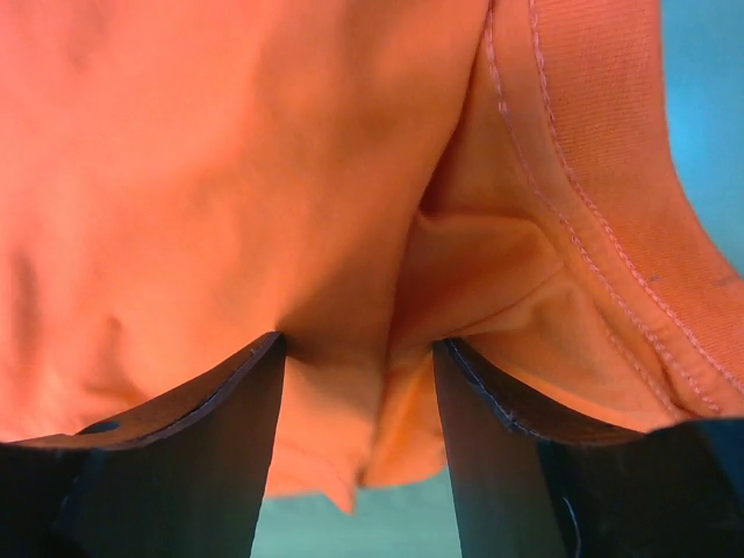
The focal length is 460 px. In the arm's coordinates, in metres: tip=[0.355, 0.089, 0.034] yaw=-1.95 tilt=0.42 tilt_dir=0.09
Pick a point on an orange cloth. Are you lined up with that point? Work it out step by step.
Orange cloth: at (373, 180)
Spot straight below the gripper: (358, 341)
Offset right in the picture: about 0.006 m
Offset up in the picture: about 0.054 m
Picture right, in the arm's axes = (cos(yaw), sin(yaw)) = (cos(-1.95), sin(-1.95)) = (-0.370, -0.929)
Picture up, in the arm's axes = (-sin(yaw), cos(yaw)) = (0.929, -0.370)
Move = offset right * picture right + offset up * picture up = 0.006 * (-0.370, -0.929) + 0.054 * (0.929, -0.370) = (0.048, -0.026) m
Goal = tip + move = (0.355, 0.089) + (0.048, -0.026) = (0.403, 0.063) m
Distance to move = sqrt(0.048^2 + (-0.026)^2) = 0.055 m
Lined up (within 0.02 m)? 0.055 >= 0.02, so no
